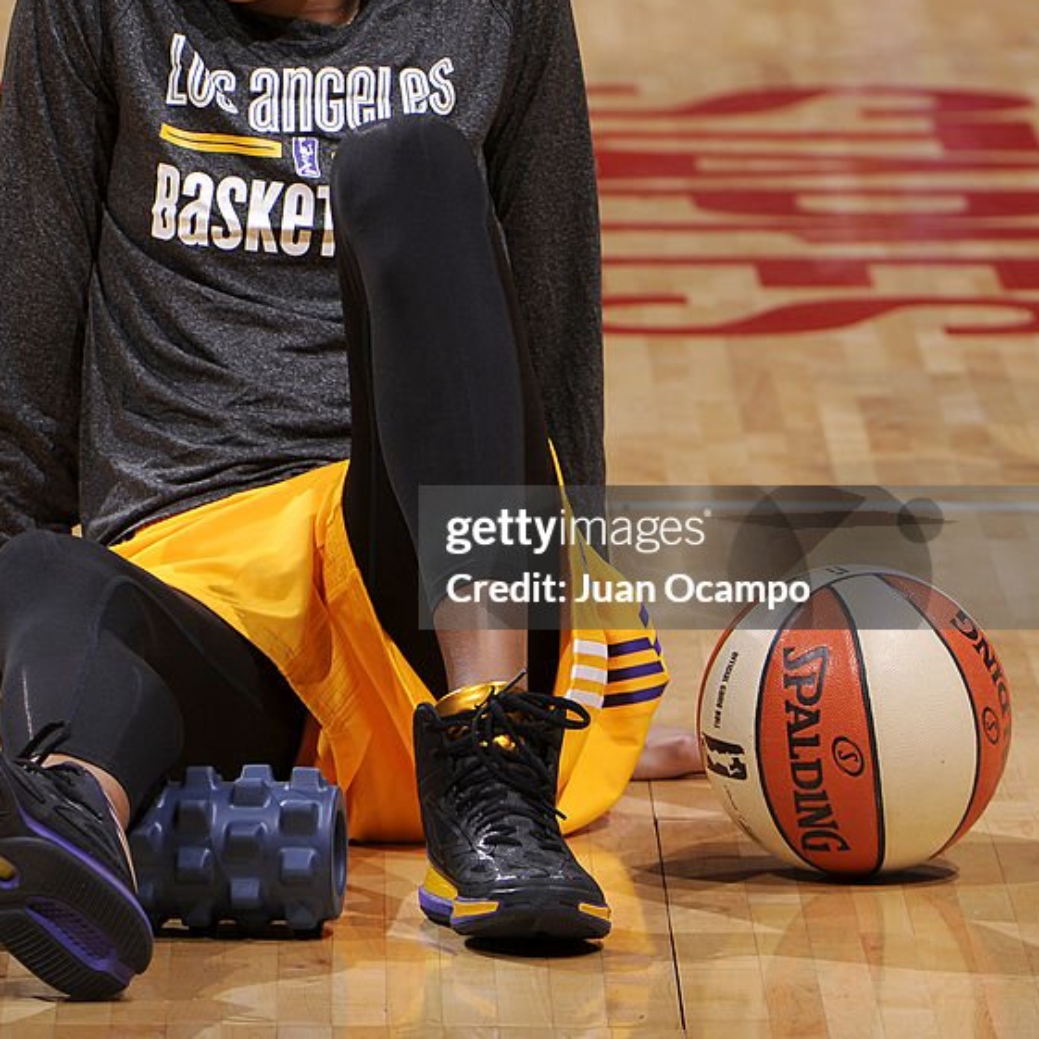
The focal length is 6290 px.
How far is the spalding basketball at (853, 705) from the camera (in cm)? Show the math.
Endpoints: (696, 723), (1012, 723)
Real span ≈ 27.2 cm
Apparent span = 1012 - 696 = 316 px
Depth = focal length * real span / apparent span = 6290 * 27.2 / 316 = 541.4 cm
